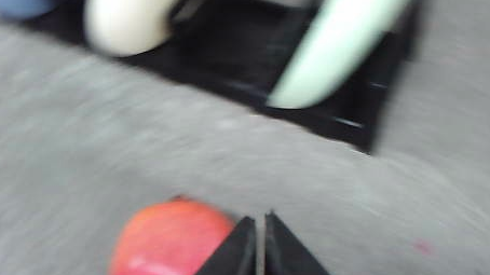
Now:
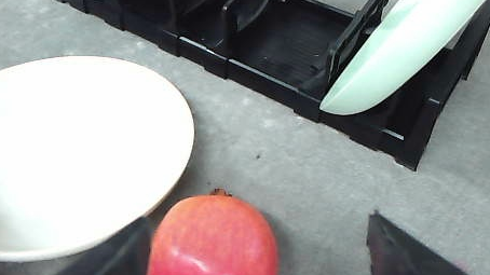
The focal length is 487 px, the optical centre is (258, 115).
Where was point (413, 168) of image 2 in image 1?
[371, 153]
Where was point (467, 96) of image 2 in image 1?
[415, 77]
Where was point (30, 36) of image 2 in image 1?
out of view
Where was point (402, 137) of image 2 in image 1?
[357, 124]
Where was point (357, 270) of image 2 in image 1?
[324, 259]
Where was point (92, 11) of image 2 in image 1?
[37, 31]
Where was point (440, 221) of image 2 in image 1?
[400, 201]
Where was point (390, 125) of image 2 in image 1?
[343, 114]
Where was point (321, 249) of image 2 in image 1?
hidden
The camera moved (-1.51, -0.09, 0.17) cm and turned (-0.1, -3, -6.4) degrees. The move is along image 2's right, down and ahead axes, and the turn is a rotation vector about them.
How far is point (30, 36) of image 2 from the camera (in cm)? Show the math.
Same point in image 1: out of view, so can't triangulate
Depth by eye ~ 47.7 cm
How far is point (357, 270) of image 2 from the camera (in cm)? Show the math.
Same point in image 1: (324, 259)
Lens distortion: small
With the camera's turn undone = (324, 259) rotated by (0.1, 3, 6.4) degrees = (333, 267)
Shift in x = 333 - 357 = -24 px
Pixels from centre = 333 - 258 = 75 px
Depth = (focal length * move right - pixels from centre * move ahead) / shift = (487 * (-1.51) - 75 * 0.17) / (-24) = (-735.37 - 12.75) / (-24) = -748.12 / (-24) = 31.2 cm
